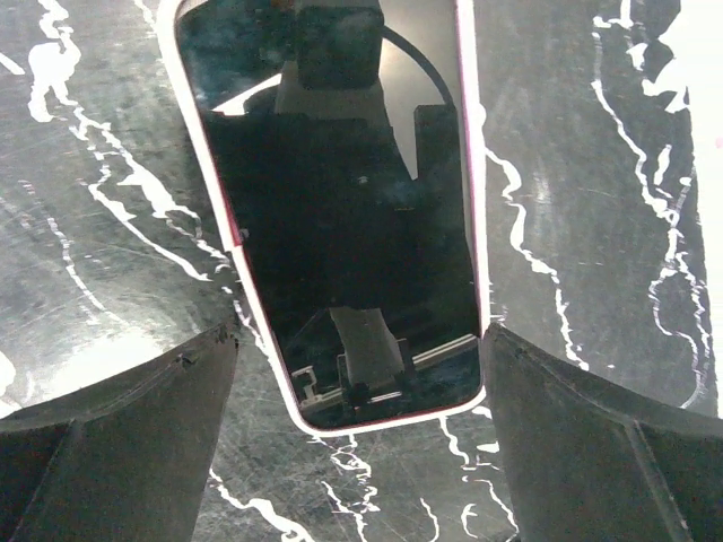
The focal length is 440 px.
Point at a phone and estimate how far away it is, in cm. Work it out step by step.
Position in the image: (332, 115)
Endpoints: (218, 220), (484, 198)
Apparent span = √((484 − 218)² + (220 − 198)²) = 267 px
Physical span ≈ 8.1 cm
Distance = focal length × physical span / apparent span = 440 × 8.1 / 267 = 13.3 cm
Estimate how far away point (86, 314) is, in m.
0.149
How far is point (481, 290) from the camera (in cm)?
15.2
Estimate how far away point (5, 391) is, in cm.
16.0
